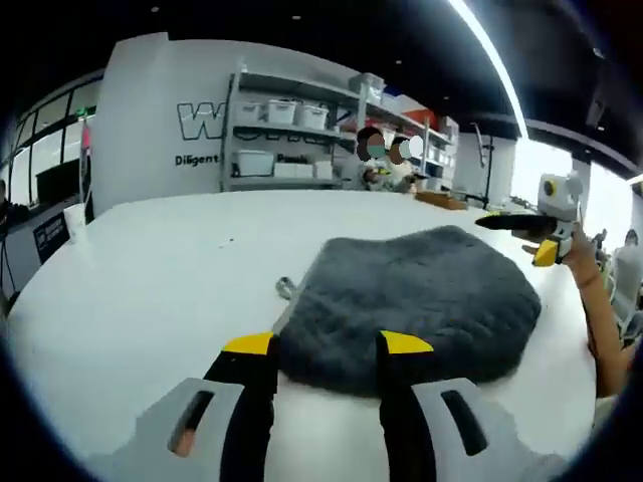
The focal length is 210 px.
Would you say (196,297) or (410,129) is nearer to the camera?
(196,297)

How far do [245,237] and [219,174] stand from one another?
2284 mm

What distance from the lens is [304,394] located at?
0.384 ft

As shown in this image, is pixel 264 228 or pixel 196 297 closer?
pixel 196 297

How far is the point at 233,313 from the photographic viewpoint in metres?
0.186

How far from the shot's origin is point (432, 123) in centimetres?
394.7

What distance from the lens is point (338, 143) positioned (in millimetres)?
2864

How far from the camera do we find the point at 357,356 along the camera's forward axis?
0.135 meters

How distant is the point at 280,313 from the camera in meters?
0.197

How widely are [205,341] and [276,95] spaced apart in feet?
9.176

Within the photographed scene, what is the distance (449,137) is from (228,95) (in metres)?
4.399

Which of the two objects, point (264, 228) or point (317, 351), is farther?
point (264, 228)

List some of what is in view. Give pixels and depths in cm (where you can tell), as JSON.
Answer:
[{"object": "towel", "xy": [412, 301]}, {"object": "white table", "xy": [152, 271], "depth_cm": 22.2}]

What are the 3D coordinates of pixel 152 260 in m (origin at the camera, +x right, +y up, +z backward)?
(-0.266, -0.031, -0.247)

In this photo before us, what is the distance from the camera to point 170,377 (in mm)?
100

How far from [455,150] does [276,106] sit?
166.80 inches

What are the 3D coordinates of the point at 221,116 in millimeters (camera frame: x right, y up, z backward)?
(-1206, 1438, -1966)

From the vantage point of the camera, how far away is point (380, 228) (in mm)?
516
